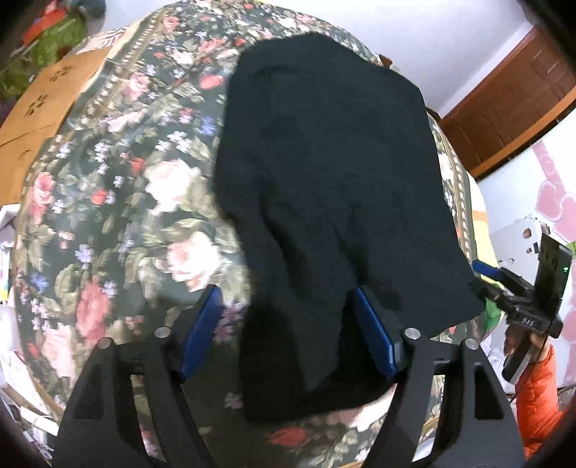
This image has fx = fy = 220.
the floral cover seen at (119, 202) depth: 152 mm
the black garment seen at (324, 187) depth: 156 mm
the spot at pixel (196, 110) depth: 187 mm
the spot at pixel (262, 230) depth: 135 mm
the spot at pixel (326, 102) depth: 201 mm
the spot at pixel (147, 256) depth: 123 mm
